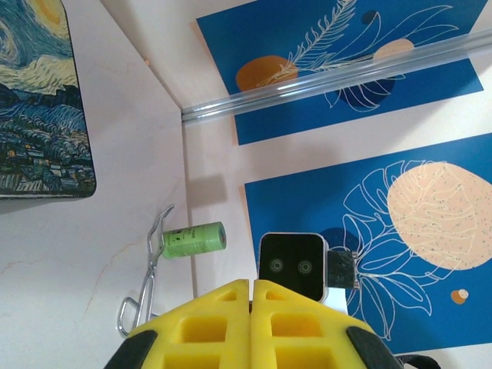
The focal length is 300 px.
A grasp on the green cylinder requires a jaw opening of about 1.9 inches.
